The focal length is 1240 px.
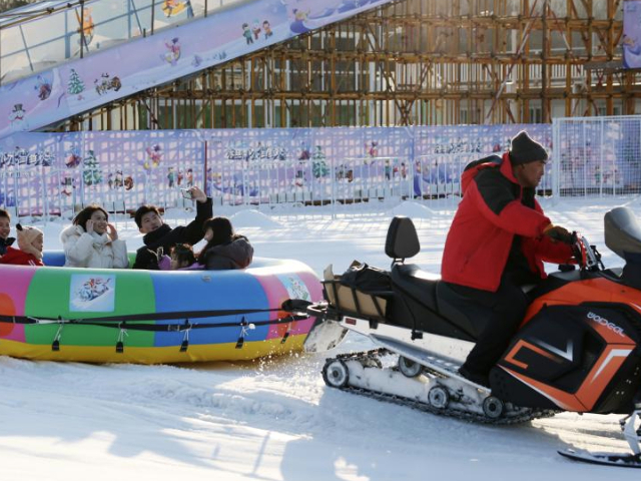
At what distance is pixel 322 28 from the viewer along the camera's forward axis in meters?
29.2

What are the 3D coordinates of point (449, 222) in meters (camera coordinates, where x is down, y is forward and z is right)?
(-0.28, 20.03, 2.08)

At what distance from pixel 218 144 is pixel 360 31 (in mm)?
10476

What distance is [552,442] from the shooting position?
261 inches

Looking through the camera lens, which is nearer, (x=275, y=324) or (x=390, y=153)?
(x=275, y=324)

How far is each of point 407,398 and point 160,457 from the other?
6.10ft

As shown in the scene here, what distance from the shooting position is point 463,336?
6852 millimetres

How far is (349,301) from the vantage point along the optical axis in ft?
24.4

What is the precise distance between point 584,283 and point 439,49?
30.3 meters

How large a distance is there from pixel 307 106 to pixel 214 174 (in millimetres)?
9178

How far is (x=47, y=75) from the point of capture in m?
23.4

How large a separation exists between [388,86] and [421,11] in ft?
7.59

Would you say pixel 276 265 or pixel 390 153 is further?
pixel 390 153

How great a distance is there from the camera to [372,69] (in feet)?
124

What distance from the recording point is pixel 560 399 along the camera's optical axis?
6289 mm

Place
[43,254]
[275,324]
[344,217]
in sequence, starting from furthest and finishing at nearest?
1. [344,217]
2. [43,254]
3. [275,324]

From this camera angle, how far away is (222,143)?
25.6 m

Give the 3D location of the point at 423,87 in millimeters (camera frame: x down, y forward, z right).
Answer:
(-4540, 36781, 3051)

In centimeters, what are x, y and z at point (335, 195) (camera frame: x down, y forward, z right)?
(-88, 2436, 29)

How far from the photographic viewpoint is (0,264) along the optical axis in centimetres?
920

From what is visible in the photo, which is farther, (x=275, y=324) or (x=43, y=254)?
(x=43, y=254)

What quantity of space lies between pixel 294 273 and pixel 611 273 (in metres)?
3.45

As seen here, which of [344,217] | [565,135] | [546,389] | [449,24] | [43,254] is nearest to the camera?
[546,389]
